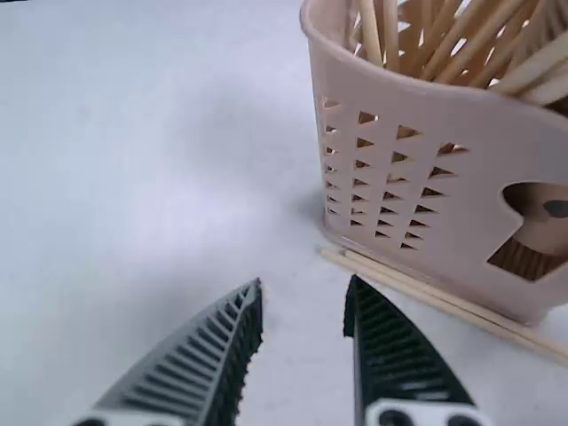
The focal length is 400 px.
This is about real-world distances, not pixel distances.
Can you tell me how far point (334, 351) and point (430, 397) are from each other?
0.158m

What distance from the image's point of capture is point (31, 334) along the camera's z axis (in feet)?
0.871

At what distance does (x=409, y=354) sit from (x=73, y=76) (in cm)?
38.6

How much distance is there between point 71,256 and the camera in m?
0.286

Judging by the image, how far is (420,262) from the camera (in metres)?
0.228

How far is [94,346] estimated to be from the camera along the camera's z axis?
0.256m

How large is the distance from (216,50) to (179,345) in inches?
12.40

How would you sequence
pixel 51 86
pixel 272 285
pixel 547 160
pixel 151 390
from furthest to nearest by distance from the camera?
pixel 51 86 → pixel 272 285 → pixel 547 160 → pixel 151 390

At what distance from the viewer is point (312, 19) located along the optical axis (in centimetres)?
13.8

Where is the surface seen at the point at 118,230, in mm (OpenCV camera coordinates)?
(-121, 12, 291)

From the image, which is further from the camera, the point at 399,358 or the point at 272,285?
the point at 272,285

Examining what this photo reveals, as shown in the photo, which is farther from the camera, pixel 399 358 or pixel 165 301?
pixel 165 301

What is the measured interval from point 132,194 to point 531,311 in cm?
26.7

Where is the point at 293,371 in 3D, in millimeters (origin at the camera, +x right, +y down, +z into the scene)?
(5, 91, 232)

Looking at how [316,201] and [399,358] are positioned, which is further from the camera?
[316,201]

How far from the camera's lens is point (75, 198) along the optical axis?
30.8 centimetres

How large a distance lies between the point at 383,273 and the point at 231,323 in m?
0.158

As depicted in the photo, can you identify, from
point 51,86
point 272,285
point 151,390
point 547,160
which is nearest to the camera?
point 151,390

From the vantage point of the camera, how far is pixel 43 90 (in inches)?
14.35

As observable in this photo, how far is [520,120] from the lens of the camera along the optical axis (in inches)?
4.58

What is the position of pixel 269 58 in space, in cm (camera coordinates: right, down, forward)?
(-1.4, -13.2, 34.1)

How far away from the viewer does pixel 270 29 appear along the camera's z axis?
35.6cm

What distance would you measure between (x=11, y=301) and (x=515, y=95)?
0.318m
